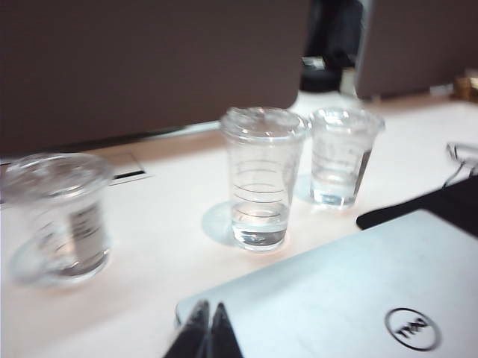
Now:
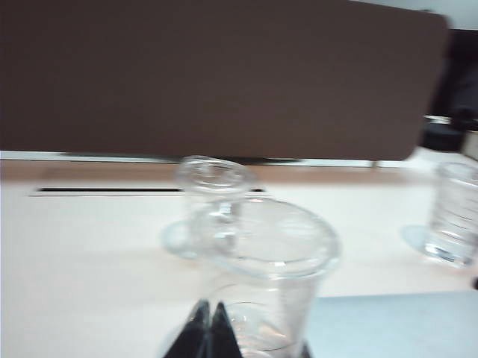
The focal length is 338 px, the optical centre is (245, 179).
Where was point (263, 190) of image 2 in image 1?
[143, 171]
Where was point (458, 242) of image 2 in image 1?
[339, 185]
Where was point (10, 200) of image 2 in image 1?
out of view
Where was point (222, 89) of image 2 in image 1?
[68, 60]
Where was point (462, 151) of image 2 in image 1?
[341, 89]
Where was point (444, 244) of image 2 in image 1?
[327, 189]
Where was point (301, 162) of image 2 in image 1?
[186, 130]
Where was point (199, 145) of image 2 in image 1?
[58, 133]
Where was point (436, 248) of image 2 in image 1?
[322, 195]
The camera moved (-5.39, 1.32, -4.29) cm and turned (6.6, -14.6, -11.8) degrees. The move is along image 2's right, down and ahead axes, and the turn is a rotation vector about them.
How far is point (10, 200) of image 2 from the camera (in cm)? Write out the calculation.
Same point in image 1: out of view, so can't triangulate
Depth by eye ≈ 52.2 cm
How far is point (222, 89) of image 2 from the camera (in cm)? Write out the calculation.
Same point in image 1: (68, 60)
Lens distortion: small
Corrected for the turn = (68, 60) rotated by (-6.6, 14.6, 11.8) degrees = (191, 89)
Disparity in x = 191 - 222 = -31 px
Pixels from centre = 191 - 245 = -54 px
Depth = (focal length × move right - pixels from centre × move ahead) / disparity = (338 × (-5.39) - (-54) × (-4.29)) / (-31) = (-1821.82 - 231.66) / (-31) = -2053.48 / (-31) = 66.2 cm
